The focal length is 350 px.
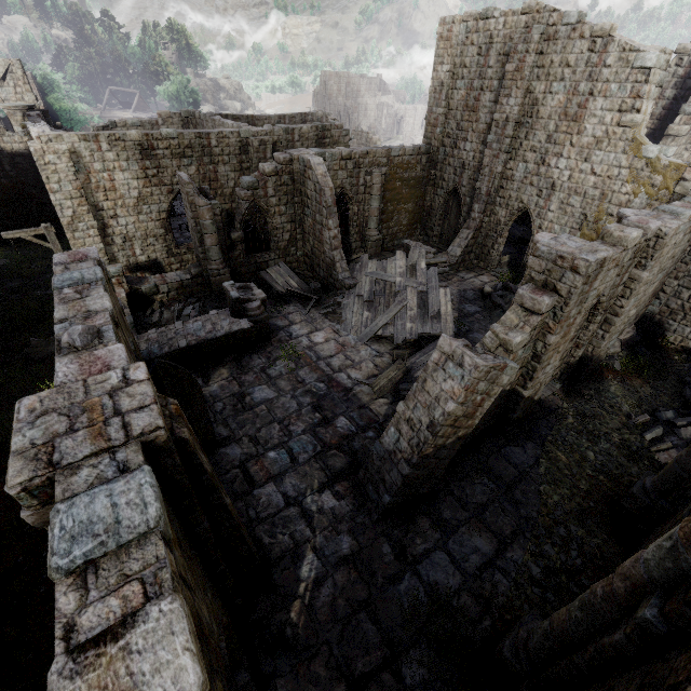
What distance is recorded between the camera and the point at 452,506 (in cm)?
925

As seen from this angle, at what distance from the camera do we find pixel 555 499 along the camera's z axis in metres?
9.56

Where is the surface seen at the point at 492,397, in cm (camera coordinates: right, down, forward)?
(350, 124, 820)

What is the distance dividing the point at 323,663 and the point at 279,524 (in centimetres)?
290

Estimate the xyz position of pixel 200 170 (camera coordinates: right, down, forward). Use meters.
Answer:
(-7.82, -9.45, 18.61)

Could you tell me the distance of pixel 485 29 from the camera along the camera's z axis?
1738 cm

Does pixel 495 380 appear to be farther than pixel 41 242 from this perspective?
No

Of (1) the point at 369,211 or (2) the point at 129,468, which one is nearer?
(2) the point at 129,468

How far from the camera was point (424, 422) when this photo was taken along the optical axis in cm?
817

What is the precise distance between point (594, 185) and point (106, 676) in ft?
68.3

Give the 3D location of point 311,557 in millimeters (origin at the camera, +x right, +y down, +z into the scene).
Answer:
(-799, 4984, 8117)

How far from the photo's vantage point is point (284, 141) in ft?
67.1

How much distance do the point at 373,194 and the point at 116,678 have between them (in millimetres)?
21743

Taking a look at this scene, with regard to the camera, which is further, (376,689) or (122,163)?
(122,163)

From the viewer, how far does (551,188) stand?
17.2 metres

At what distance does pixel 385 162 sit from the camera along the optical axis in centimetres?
2041

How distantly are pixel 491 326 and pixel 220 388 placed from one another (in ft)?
30.4

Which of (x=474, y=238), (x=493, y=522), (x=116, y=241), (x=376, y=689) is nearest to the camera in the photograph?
(x=376, y=689)

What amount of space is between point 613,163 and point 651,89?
2.61 meters

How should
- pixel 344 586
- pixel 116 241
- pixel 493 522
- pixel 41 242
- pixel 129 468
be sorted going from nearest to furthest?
pixel 129 468 < pixel 344 586 < pixel 493 522 < pixel 41 242 < pixel 116 241

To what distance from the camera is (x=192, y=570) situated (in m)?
3.85

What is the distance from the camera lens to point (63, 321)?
17.0ft

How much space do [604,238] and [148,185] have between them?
19.7 m
